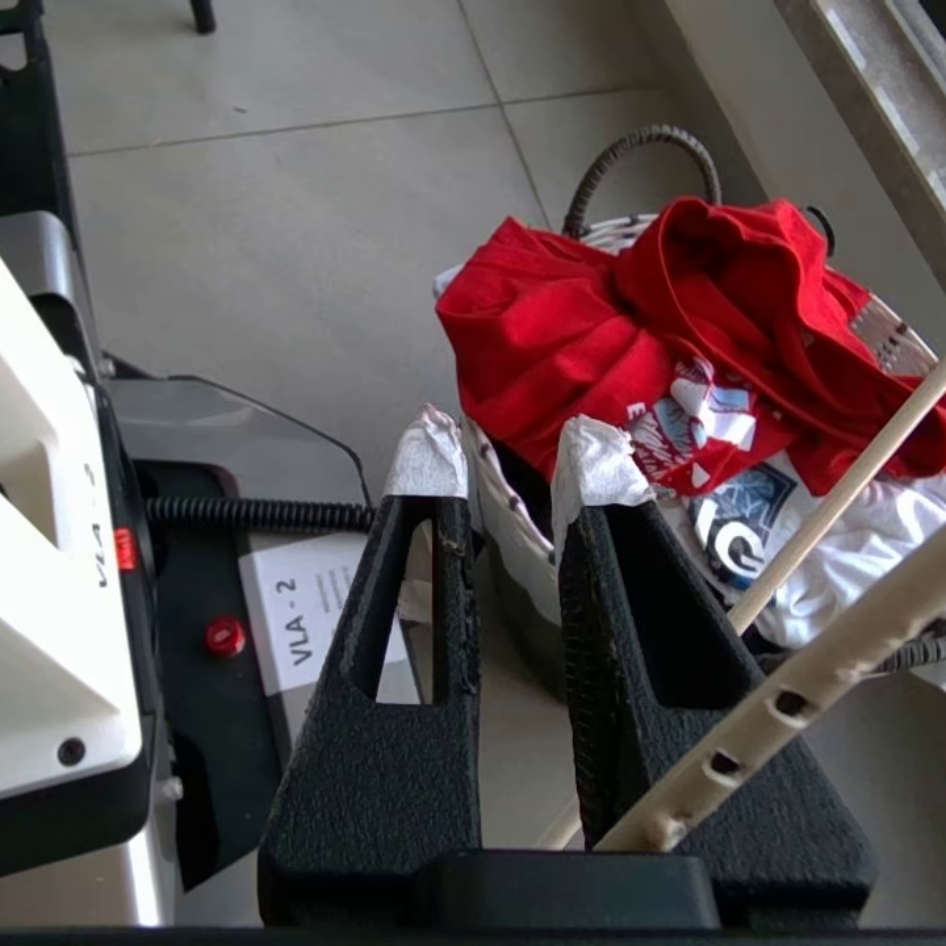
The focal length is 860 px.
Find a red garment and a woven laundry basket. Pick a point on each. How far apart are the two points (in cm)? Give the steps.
Red garment: at (577, 323), depth ~ 57.3 cm
Woven laundry basket: at (524, 560), depth ~ 58.4 cm
Offset across the image ~ 16.2 cm
Depth offset = 58.4 - 57.3 = 1.1 cm
Total distance = sqrt(offset across the image**2 + depth offset**2) = sqrt(16.2**2 + 1.1**2) = 16.2 cm
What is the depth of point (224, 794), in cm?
56.9
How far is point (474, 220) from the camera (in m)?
1.093
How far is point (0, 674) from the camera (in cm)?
29.5
